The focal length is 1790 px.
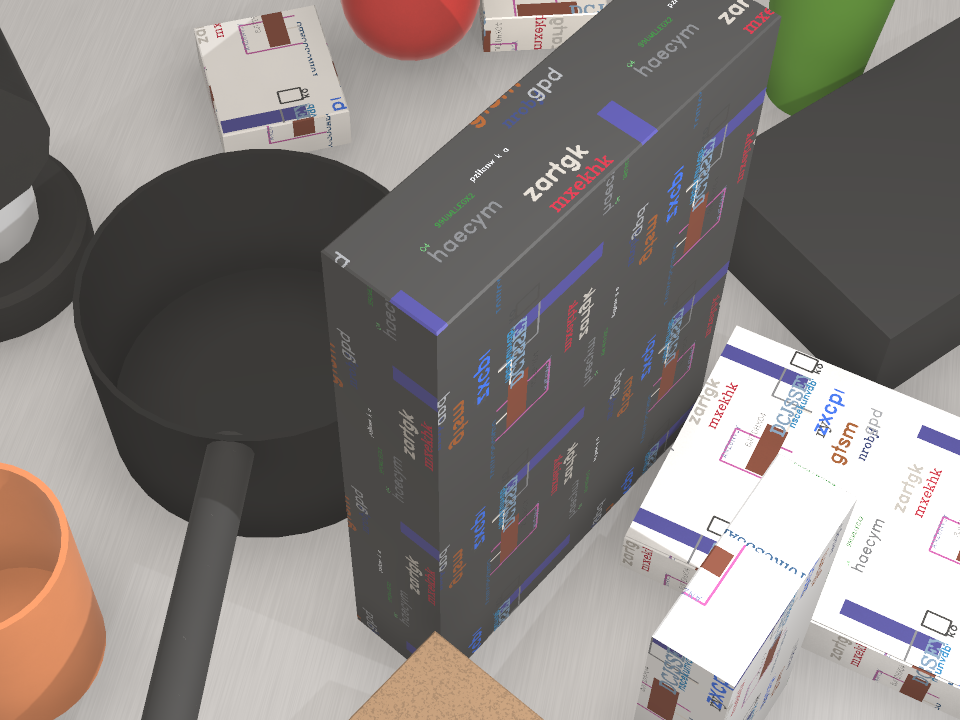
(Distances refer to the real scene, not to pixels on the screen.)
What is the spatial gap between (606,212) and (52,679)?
338mm

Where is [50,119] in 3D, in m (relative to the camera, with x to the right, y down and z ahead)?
(-0.245, -0.137, 1.023)

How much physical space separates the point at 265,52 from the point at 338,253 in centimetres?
43.5

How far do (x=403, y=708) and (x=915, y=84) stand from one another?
1.499 ft

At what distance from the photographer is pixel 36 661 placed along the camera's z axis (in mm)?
773

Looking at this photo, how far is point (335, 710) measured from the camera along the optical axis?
825 mm

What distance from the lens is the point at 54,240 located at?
3.052 ft

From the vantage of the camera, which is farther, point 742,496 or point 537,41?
point 537,41

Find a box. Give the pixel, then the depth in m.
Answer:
(748, 603), 0.660 m

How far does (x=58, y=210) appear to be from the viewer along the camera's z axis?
0.941m

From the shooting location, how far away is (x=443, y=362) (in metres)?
0.610

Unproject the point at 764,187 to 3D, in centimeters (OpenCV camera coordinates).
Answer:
(14.6, -8.9, 91.9)

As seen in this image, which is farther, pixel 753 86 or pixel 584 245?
pixel 753 86

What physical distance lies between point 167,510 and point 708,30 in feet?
1.231

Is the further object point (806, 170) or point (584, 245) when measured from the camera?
point (806, 170)

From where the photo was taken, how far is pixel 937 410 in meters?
0.886

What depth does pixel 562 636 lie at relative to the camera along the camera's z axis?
84.7 centimetres

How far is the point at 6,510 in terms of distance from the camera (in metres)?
0.812
